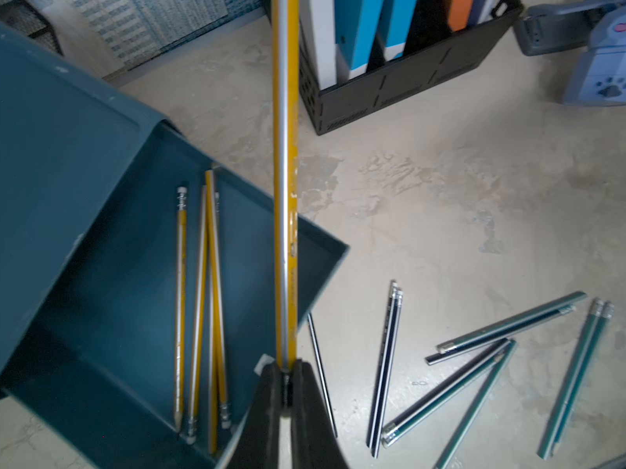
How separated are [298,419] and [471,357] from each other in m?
0.346

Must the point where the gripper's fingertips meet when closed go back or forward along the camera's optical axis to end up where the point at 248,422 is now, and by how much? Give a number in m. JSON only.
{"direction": "back", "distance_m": 0.029}

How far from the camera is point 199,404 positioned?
7.91 inches

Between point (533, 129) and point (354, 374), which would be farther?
point (533, 129)

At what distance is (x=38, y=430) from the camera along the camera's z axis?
1.059 feet

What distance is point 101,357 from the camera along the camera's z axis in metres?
0.197

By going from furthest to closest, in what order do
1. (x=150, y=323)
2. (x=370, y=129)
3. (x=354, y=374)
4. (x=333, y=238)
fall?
1. (x=370, y=129)
2. (x=354, y=374)
3. (x=150, y=323)
4. (x=333, y=238)

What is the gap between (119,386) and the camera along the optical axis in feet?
0.641

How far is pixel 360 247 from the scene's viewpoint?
13.98 inches

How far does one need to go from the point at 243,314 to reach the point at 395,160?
280 mm

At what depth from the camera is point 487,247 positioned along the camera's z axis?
0.359m

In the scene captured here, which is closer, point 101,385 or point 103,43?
point 101,385

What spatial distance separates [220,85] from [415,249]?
0.357 m

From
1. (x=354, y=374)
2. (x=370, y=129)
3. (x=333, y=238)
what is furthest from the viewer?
(x=370, y=129)

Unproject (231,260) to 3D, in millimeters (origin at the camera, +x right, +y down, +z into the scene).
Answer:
(-67, 20, 210)

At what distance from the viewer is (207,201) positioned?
0.671 ft

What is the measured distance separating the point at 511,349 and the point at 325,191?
0.290 m

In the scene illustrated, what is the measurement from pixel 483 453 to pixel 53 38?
2.419ft

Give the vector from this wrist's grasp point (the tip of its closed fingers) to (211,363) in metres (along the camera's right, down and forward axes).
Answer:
(-0.071, 0.044, 0.102)

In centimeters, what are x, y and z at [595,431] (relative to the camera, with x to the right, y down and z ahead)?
(32.1, 21.1, 33.6)

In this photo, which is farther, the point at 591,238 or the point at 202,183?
the point at 591,238

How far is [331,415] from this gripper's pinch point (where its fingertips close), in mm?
286

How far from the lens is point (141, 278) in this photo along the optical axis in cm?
20.4

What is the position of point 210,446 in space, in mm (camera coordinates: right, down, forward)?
(-76, 147, 192)

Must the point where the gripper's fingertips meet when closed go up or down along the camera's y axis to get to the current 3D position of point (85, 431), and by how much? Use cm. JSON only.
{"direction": "down", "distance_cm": 6.5}

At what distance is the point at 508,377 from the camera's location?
1.121 feet

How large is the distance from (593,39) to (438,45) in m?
0.193
